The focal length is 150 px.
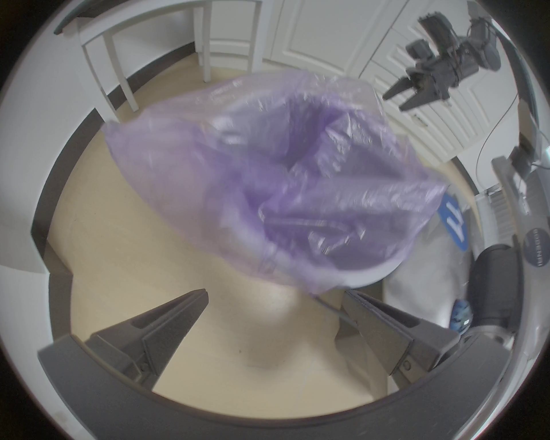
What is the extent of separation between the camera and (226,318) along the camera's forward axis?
27.0cm

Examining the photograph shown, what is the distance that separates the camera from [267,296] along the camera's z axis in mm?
300

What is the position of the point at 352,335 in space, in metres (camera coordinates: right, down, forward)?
(0.131, 0.193, 0.191)

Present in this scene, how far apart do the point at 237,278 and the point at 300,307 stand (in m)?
0.158

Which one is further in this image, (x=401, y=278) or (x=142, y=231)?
(x=142, y=231)

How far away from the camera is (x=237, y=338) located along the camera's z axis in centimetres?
26.1

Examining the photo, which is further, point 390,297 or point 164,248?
point 164,248

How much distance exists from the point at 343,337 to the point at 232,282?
24.7 cm

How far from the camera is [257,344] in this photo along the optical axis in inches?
10.40

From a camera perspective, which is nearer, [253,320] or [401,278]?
[401,278]

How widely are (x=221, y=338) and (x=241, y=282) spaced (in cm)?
13.5

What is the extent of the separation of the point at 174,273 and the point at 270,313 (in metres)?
0.227

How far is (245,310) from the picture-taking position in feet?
0.927

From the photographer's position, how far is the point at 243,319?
10.87 inches

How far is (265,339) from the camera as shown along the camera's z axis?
0.271 m

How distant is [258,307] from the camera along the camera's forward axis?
29.0 cm

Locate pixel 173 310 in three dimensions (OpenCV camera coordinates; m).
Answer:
(-0.049, 0.044, 0.056)

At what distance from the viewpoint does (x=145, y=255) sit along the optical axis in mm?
269

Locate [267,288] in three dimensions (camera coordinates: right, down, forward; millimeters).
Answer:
(-16, 148, 304)

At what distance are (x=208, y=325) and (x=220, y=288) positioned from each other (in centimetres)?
8.9

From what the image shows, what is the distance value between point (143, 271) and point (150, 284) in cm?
3.6
